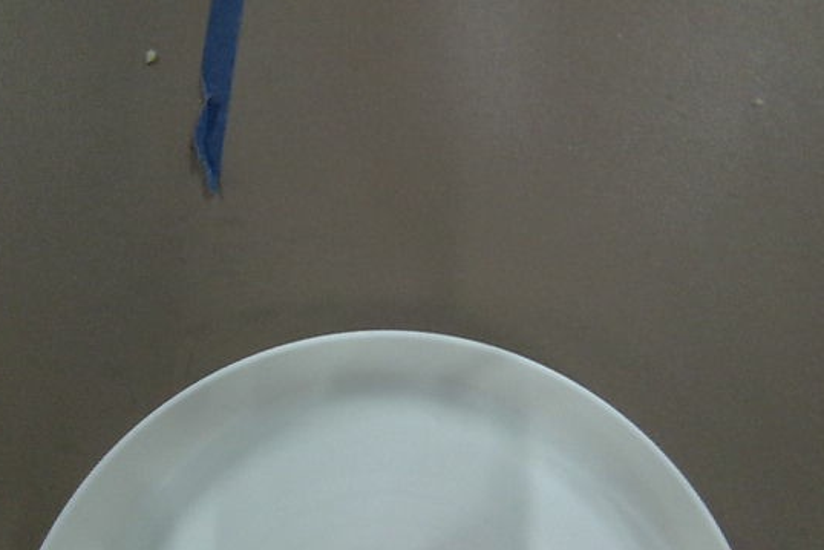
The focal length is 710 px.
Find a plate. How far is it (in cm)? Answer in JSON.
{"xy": [212, 524], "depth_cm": 19.0}
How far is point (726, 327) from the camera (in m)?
0.205
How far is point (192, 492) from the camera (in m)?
0.189
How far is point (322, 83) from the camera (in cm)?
21.2
